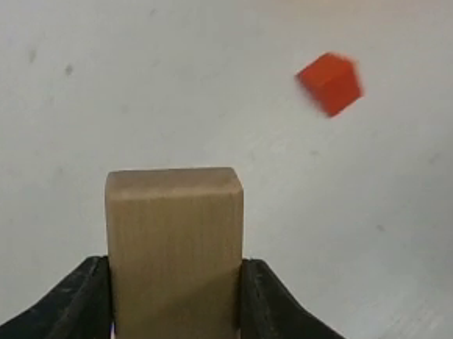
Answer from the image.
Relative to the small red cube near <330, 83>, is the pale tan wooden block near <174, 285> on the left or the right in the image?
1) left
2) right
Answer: 1) left
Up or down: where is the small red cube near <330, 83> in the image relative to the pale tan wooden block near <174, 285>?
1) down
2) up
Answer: 2) up
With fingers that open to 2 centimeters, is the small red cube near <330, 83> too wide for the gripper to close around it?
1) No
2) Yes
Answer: 2) Yes
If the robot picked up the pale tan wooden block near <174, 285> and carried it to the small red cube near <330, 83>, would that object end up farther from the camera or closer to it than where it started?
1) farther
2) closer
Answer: 1) farther
